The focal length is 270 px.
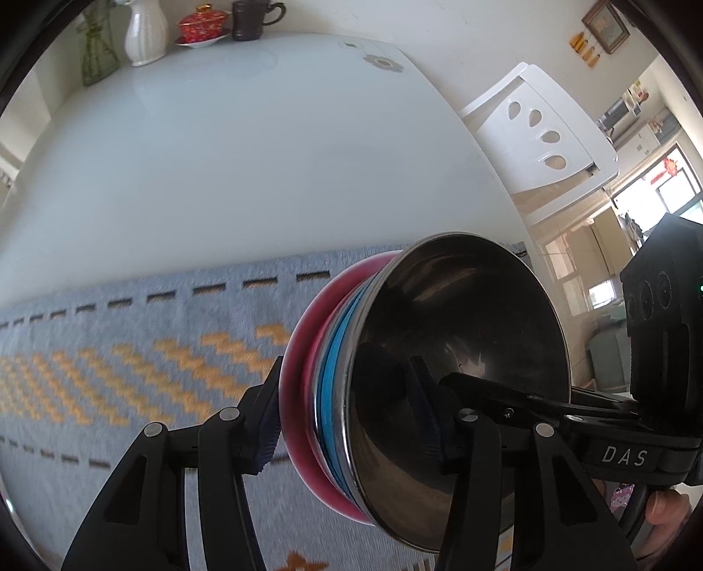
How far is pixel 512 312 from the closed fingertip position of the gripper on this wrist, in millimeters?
96

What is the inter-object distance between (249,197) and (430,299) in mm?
163

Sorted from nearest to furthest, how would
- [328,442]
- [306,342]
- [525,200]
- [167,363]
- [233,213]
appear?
[328,442] < [306,342] < [167,363] < [233,213] < [525,200]

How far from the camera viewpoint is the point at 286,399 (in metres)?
0.10

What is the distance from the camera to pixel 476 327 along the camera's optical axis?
140mm

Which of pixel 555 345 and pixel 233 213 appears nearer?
pixel 555 345

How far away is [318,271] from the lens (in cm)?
19.2

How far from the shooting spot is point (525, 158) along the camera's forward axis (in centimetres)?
44.0

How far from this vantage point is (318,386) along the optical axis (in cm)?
9.3

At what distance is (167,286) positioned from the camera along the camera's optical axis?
161 mm

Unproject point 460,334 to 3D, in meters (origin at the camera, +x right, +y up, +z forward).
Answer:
(0.063, -0.024, 0.142)

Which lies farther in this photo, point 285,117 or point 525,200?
point 525,200

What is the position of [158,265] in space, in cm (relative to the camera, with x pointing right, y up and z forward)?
(-14.1, 1.9, 16.4)

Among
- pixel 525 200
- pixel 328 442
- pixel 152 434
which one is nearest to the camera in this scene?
pixel 152 434

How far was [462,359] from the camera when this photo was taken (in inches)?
5.69

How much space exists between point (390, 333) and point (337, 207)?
13.2 cm

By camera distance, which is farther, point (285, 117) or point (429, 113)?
point (429, 113)

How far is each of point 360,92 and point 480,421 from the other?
1.294 feet

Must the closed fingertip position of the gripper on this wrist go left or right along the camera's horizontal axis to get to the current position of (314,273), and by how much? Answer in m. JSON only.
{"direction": "left", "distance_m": 0.024}

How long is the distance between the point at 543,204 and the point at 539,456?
1.815 ft

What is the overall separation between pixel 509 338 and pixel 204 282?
20.0 centimetres

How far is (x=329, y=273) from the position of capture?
193mm

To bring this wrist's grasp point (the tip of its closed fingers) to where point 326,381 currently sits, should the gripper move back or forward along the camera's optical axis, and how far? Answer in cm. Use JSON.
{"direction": "back", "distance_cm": 4.1}

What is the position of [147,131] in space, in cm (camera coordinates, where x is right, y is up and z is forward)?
(-22.9, 18.2, 20.3)

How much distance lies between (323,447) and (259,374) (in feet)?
0.29

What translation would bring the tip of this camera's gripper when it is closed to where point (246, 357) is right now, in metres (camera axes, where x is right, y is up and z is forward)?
(-0.065, -0.007, 0.031)

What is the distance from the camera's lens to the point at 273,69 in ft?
0.95
